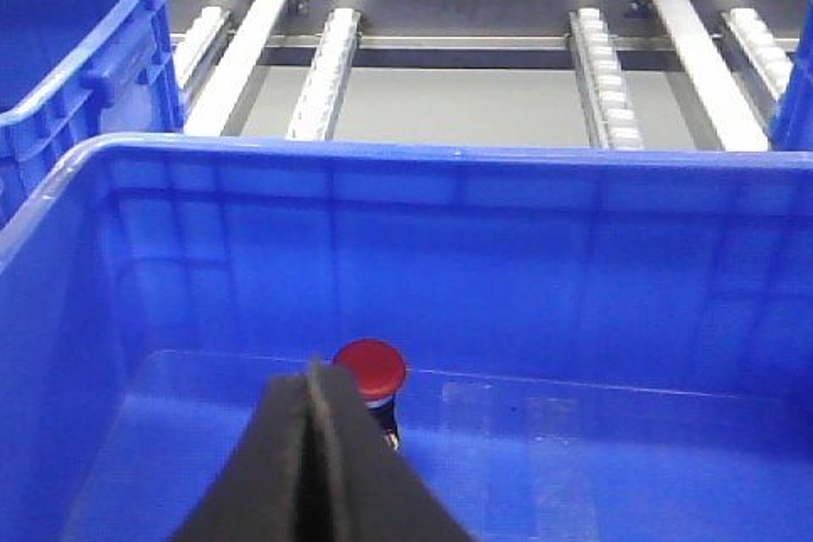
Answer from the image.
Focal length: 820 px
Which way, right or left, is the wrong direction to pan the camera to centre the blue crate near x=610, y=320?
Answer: left
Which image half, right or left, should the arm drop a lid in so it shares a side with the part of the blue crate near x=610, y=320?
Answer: right
